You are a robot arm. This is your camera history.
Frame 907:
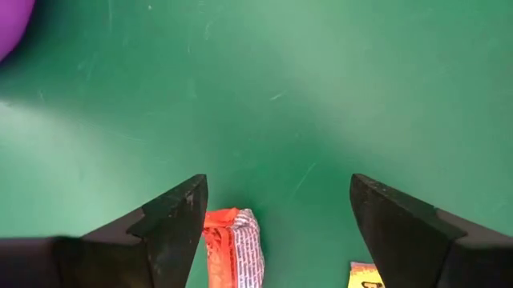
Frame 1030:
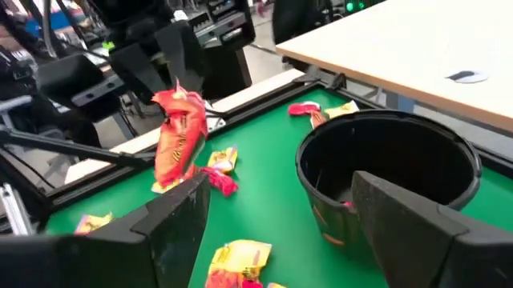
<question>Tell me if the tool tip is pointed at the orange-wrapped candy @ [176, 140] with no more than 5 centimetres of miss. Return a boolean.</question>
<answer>False</answer>
